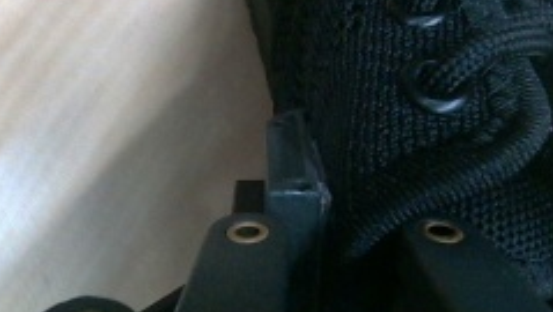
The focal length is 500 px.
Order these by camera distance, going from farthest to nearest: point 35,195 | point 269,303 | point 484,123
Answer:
point 35,195 → point 484,123 → point 269,303

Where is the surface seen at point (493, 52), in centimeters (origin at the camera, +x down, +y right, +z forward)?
(-1.9, 4.0, 9.1)

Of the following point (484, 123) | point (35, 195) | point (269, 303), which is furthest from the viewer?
point (35, 195)

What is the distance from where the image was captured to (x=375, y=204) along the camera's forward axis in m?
0.08

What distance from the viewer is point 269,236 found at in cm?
7.4

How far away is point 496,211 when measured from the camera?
88 millimetres

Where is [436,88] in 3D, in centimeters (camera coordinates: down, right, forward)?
(-1.2, 2.9, 9.1)

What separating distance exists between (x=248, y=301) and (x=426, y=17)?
0.06 meters

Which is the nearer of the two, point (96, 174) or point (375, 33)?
point (375, 33)

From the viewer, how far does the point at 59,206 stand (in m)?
0.17

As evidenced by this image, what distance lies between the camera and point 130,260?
168 millimetres

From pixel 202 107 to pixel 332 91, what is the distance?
0.08 meters

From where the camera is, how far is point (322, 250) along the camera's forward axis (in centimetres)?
8.4

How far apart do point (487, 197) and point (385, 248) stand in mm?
21

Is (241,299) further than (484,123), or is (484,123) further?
(484,123)

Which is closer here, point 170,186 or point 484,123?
point 484,123

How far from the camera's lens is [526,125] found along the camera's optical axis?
0.09 meters

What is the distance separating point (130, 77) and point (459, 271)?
13.4 centimetres

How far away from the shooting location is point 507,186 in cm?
9.0

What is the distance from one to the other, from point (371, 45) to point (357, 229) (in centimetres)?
3.7

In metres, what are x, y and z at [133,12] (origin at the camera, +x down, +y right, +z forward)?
(-0.050, -0.050, 0.172)

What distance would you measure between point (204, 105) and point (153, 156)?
25mm

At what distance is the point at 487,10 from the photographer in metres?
0.10
